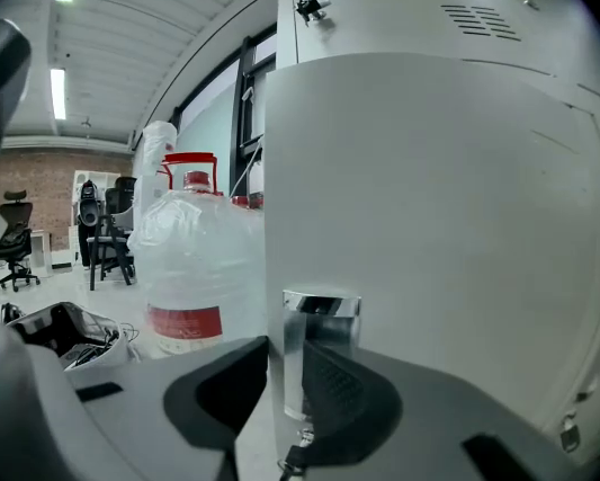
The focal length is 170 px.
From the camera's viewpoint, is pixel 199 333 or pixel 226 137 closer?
pixel 199 333

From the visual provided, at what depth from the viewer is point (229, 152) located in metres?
1.38

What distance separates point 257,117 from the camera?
3.964 ft

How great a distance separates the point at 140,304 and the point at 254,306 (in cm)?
93.9

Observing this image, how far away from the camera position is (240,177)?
125.2 centimetres

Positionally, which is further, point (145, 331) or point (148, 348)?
point (145, 331)

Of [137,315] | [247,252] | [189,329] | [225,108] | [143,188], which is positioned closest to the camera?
[189,329]

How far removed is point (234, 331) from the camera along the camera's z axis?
0.28 meters

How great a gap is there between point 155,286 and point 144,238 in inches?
3.69

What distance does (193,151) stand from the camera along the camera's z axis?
69.62 inches

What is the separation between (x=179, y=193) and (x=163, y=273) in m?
0.16

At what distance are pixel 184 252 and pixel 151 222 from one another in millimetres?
101

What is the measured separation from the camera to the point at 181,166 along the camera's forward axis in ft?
0.95

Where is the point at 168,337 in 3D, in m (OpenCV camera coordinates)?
(-0.237, 0.173, 0.227)

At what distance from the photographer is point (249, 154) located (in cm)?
120.4

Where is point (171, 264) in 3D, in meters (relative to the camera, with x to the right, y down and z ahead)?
(-0.215, 0.037, 0.239)

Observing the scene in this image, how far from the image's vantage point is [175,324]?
228 mm

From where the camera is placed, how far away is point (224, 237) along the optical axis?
29.7 centimetres

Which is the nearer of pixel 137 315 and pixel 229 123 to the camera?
pixel 137 315

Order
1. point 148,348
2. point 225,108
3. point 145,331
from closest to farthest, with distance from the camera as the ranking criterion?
point 148,348 → point 145,331 → point 225,108

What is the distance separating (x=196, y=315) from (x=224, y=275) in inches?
3.42

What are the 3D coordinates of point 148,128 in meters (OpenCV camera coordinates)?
(-1.184, -0.930, 0.937)

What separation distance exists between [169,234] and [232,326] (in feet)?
0.67
